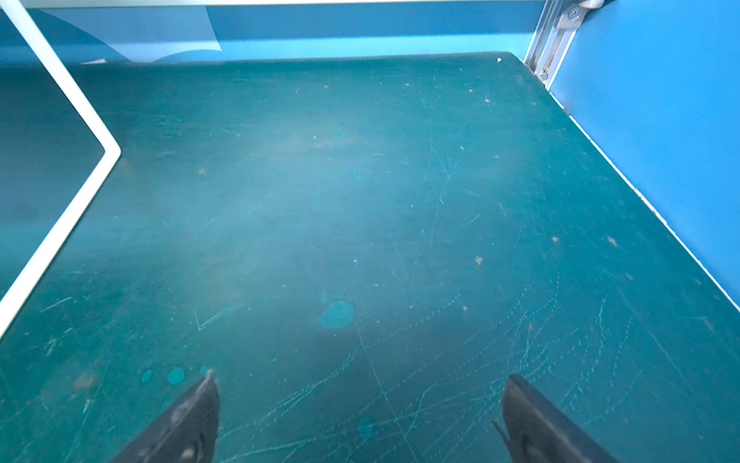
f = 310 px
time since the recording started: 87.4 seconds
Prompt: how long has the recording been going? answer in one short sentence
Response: it's been going for 87.4 seconds.

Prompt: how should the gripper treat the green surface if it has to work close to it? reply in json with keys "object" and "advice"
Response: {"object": "green surface", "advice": "approach slowly and avoid dragging the fingertips so it doesn't get scratched more"}

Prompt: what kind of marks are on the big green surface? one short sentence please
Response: it's covered in thin pale scratches with some lighter spots.

Prompt: Measure how far the spot located at 28,277 and the point at 47,126 are from each other. Measure in centimeters. Leave out the unit.
Response: 17.6

Prompt: Which has the lower depth value, the point at 185,189 or the point at 617,64?
Response: point at 185,189

Prompt: Is the separation between the point at 481,298 and the camera under 9.5 cm? Answer yes or no.
Response: No.

Prompt: What is the depth value of the spot located at 28,277 in centimeters? Leave out the unit.
Response: 18.3

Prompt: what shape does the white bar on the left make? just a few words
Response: a bent, sideways v

